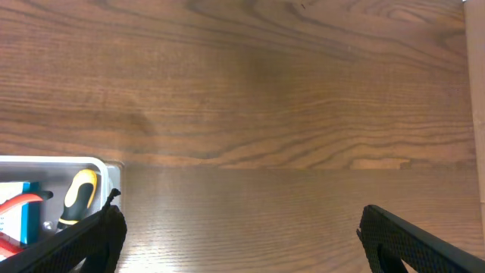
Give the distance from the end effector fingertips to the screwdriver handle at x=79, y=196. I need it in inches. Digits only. 11.6
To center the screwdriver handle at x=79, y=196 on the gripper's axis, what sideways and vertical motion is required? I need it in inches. left: 8.0 / down: 4.9
